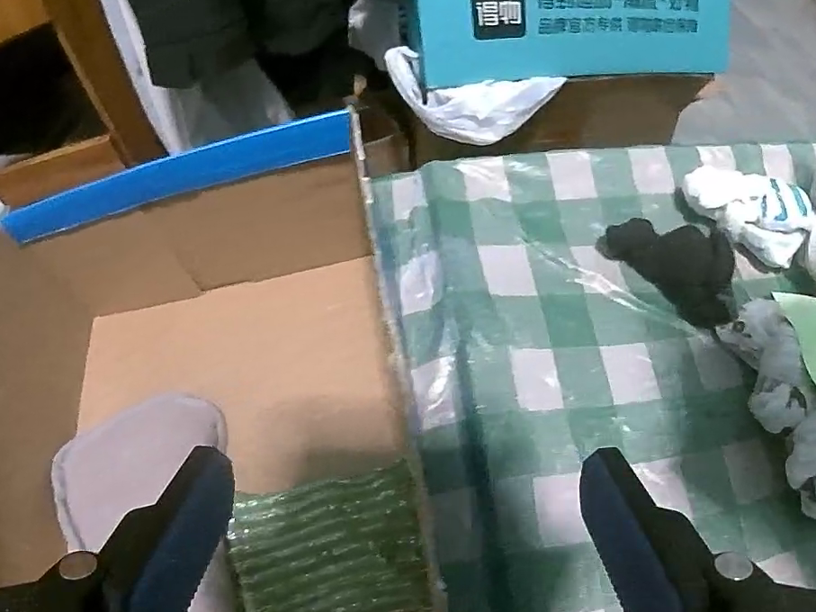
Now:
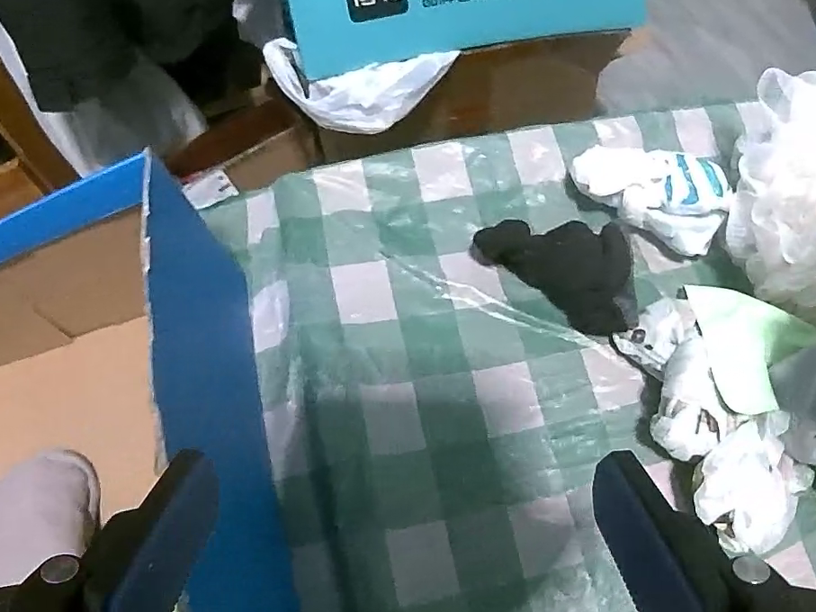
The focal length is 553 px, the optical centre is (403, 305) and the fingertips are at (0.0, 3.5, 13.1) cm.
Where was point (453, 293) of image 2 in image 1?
[583, 279]
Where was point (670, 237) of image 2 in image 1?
[761, 248]
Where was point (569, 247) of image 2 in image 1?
[684, 246]
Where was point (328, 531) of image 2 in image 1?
[475, 477]
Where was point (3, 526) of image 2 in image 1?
[112, 465]
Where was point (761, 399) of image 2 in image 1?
out of view
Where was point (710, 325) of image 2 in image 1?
[797, 319]
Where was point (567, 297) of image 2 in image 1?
[679, 290]
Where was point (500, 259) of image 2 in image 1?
[623, 254]
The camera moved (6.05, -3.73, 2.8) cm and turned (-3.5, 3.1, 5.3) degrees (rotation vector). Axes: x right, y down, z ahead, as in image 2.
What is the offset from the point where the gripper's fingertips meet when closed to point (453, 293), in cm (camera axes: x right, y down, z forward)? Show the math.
Match in image 1: (583, 279)
Lens distortion: too large to triangulate
Depth ≈ 29.0 cm
Right of the camera = (x − centre x) × depth / focal length = (453 − 403) × 29.0 / 553 = 2.6 cm
Down from the camera = (y − centre y) × depth / focal length = (293 − 305) × 29.0 / 553 = -0.6 cm
Offset = (right, down, depth) − fingertips = (2.6, -0.6, 29.0) − (0.0, 3.5, 13.1) = (2.6, -4.1, 15.9) cm
Between the fingers? no
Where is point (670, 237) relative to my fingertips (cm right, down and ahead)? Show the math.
Match in image 1: (761, 248)
Lens distortion: too large to triangulate
Depth ≈ 28.1 cm
Right of the camera ≈ 14.9 cm
Down from the camera ≈ -3.8 cm
Offset = (right, down, depth) − fingertips = (14.9, -3.8, 28.1) − (0.0, 3.5, 13.1) = (14.9, -7.3, 15.0) cm
Between the fingers? no
